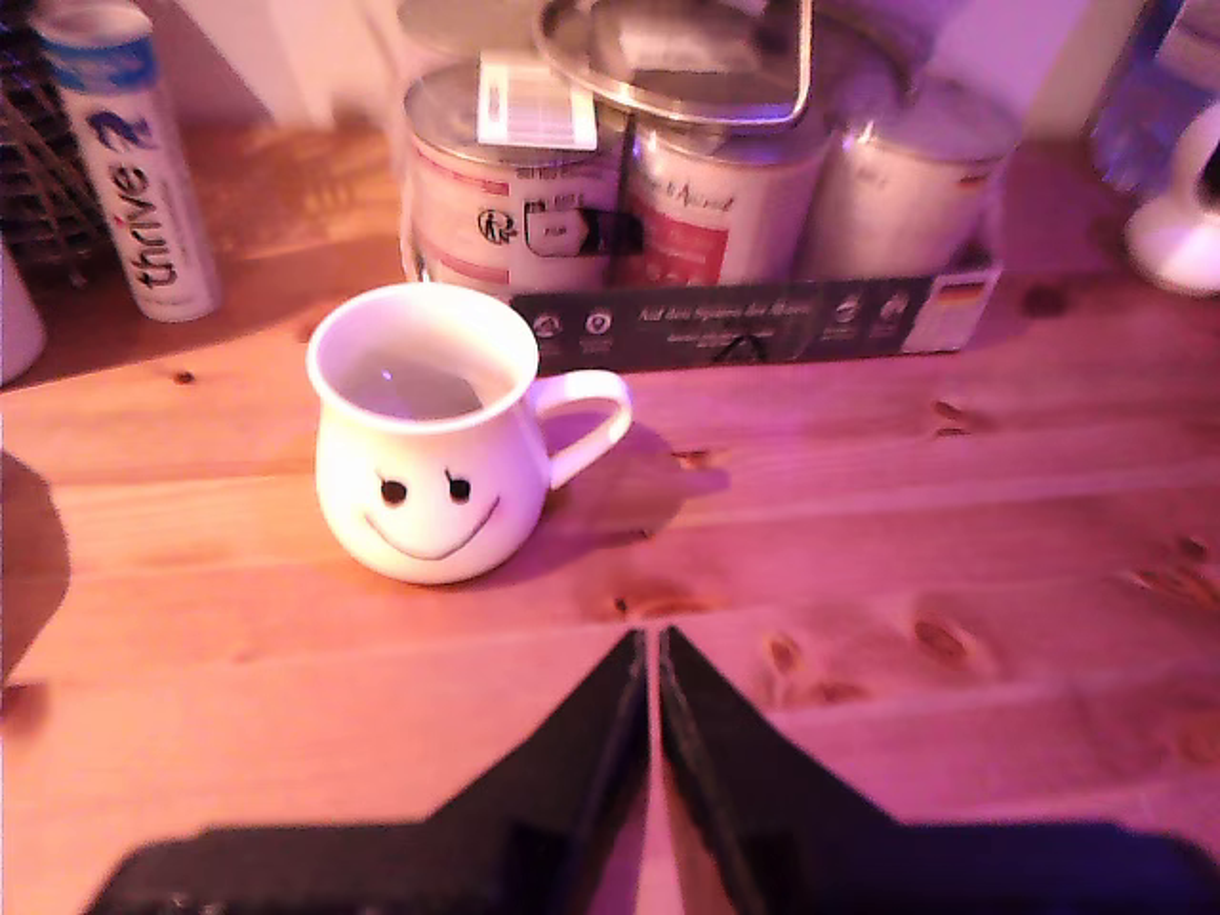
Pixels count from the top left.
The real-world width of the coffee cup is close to 11.1 centimeters.
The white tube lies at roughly 38.4 centimeters from the camera.
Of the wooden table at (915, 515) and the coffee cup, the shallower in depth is the coffee cup.
